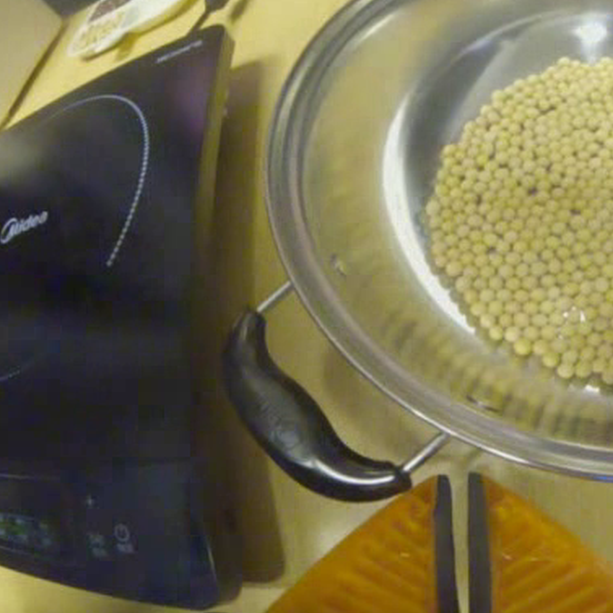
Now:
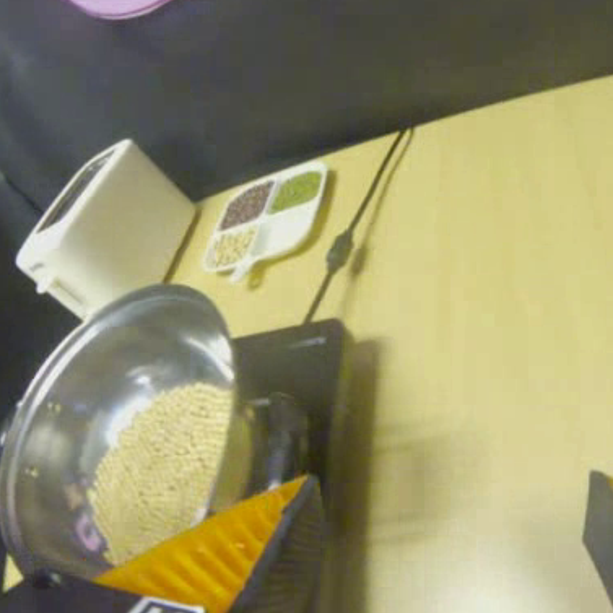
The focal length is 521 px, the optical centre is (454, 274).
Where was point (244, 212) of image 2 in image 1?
[115, 3]
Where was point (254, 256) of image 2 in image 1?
[123, 29]
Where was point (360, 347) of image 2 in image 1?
[239, 65]
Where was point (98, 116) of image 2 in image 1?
out of view
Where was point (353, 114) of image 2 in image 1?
out of view
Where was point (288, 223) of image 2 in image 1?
out of view
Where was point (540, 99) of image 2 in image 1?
out of view
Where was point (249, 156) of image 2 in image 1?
out of view
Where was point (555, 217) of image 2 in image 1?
out of view
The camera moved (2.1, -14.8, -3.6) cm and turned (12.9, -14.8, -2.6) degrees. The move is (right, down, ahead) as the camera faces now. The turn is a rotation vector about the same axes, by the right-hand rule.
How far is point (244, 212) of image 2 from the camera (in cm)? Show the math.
In image 1: (115, 3)
Lens distortion: too large to triangulate
Depth ≈ 57.6 cm
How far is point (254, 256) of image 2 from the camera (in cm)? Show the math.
In image 1: (123, 29)
Lens distortion: too large to triangulate
Depth ≈ 51.4 cm
